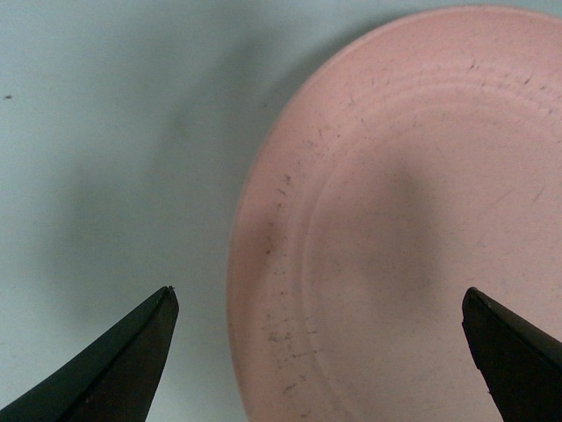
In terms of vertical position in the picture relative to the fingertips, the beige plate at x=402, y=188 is further up.
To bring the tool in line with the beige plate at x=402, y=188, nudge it right.
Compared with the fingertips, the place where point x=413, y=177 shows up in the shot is higher.
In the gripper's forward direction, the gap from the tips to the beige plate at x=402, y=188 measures 6.0 centimetres.
